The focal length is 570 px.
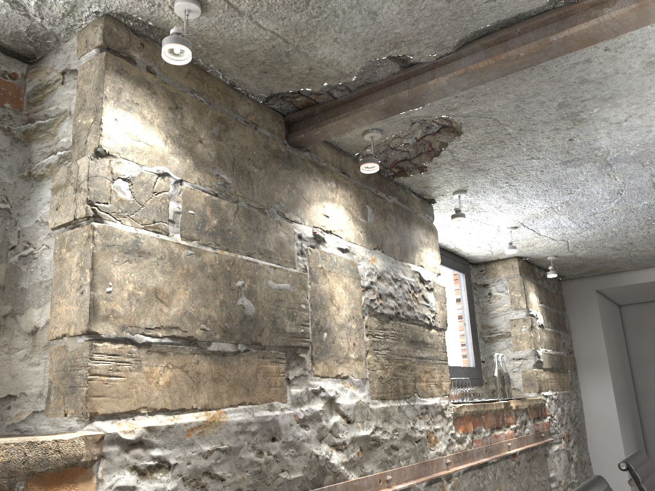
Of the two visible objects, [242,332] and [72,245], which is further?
[242,332]

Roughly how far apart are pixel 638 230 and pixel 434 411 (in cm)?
224

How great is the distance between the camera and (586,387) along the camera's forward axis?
5234mm

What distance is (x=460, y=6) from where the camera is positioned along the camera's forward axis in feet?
5.15

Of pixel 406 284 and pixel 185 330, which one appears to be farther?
pixel 406 284

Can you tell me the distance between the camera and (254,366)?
172 centimetres

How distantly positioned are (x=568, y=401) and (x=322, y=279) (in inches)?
141

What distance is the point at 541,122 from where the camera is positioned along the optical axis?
2268 millimetres

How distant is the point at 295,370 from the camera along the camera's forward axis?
1.89 meters

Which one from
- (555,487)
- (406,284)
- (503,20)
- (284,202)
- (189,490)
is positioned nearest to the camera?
(189,490)

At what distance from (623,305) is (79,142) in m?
6.43

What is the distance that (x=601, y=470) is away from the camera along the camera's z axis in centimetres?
504

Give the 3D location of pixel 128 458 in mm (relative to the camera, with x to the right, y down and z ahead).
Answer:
(-456, 489, 1301)

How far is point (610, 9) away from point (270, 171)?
3.70ft

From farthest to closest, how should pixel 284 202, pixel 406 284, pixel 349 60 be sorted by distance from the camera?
pixel 406 284 > pixel 284 202 > pixel 349 60

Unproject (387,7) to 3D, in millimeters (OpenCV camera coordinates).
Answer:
(166, -653, 1555)

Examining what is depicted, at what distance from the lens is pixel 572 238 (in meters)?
4.03

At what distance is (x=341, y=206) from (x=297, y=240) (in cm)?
36

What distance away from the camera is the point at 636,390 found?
6.18m

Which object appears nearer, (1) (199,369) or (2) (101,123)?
(2) (101,123)

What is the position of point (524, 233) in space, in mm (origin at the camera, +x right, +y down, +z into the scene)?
(1333, -80, 3845)

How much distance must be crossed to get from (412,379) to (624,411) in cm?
387

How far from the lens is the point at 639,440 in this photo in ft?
19.0
